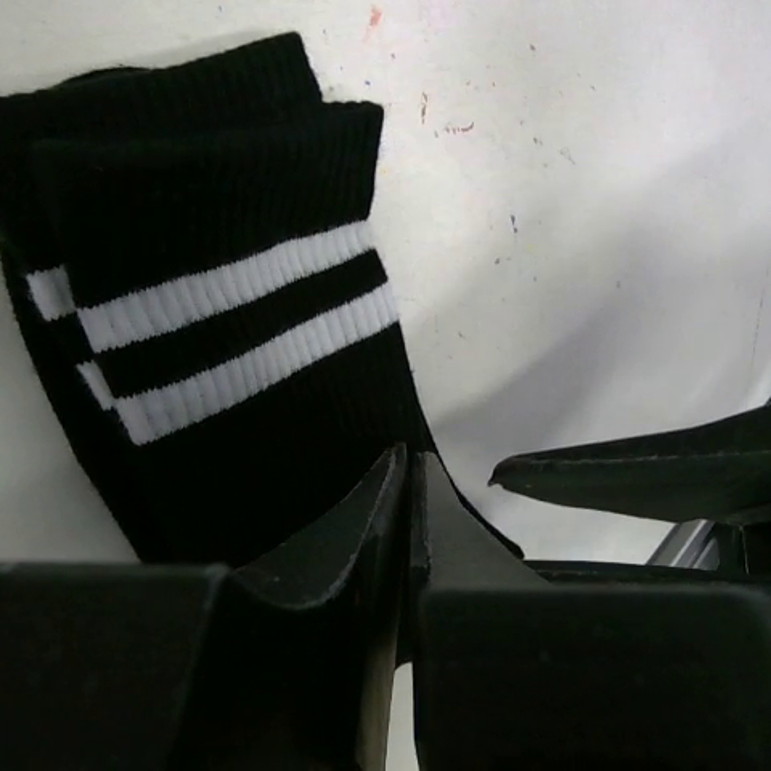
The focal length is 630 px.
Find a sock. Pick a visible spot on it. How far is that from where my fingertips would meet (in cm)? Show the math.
Where the fingertips would meet: at (409, 464), depth ≈ 14.9 cm
Sock: at (228, 280), depth ≈ 13.1 cm
Ahead = object depth - fingertip depth = 13.1 - 14.9 = -1.8 cm
Right of the fingertips ≈ -3.7 cm
Down from the fingertips ≈ -4.0 cm
Distance = √(ahead² + right² + down²) = √((-1.8)² + (-3.7)² + (-4.0)²) = 5.7 cm
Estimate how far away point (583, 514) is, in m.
0.26
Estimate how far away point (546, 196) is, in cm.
23.1
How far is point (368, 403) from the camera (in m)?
0.16
